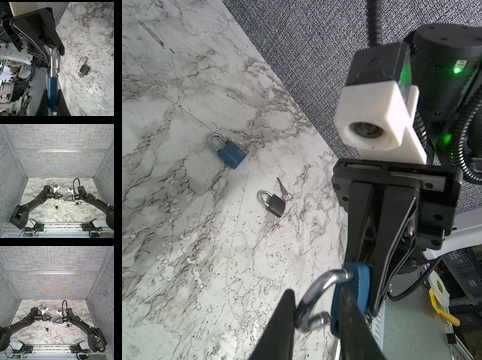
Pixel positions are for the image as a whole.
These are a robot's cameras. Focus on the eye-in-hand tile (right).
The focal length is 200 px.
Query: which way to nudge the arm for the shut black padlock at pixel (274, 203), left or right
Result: left
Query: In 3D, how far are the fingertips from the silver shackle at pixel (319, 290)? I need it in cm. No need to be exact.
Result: 1
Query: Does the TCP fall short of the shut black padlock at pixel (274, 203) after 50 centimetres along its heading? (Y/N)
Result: N
